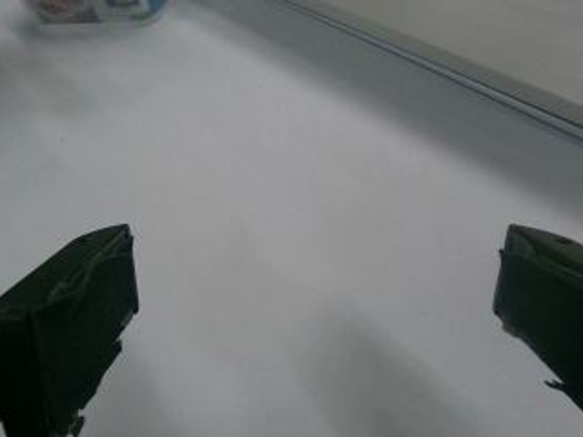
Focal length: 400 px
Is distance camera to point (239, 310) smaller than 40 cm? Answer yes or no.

yes

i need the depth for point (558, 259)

The camera's distance to point (558, 259) comes out to 7.5 cm.

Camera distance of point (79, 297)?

Relative to the camera, point (79, 297) sits at a depth of 6.7 cm.

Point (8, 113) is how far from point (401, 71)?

The distance separating point (401, 71) and point (8, 113) is roughly 24.9 cm.

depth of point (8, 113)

The estimated depth of point (8, 113) from the camera is 24.8 cm.

